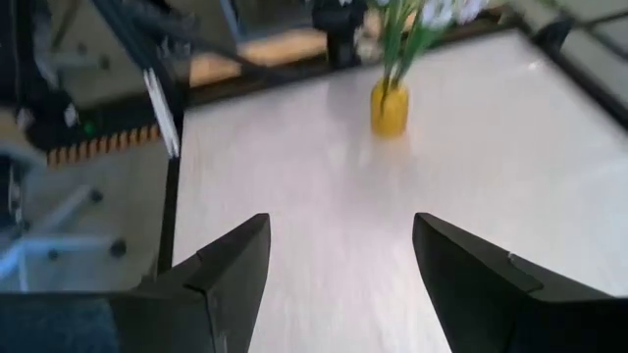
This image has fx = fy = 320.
Q1. Measure the gap from the fingertips to the yellow vase @ 389,111.
A1. around 427 mm

